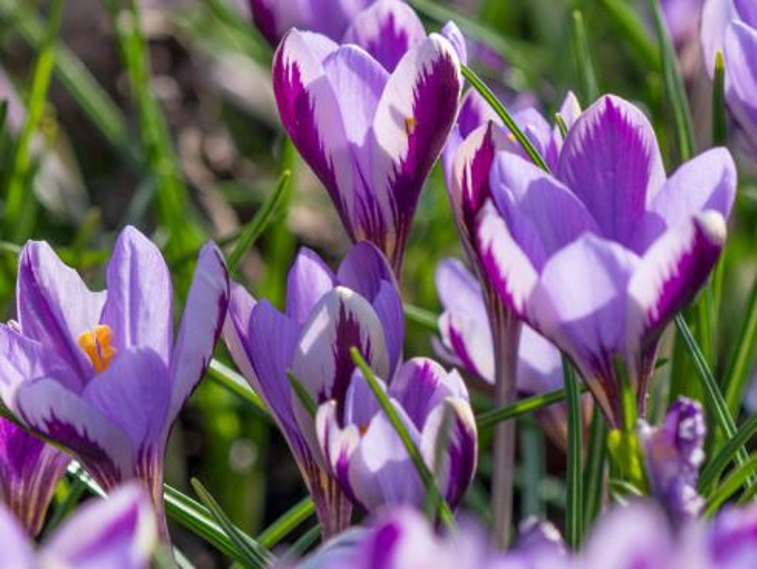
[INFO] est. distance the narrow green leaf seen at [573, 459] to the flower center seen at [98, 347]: 8.1 centimetres
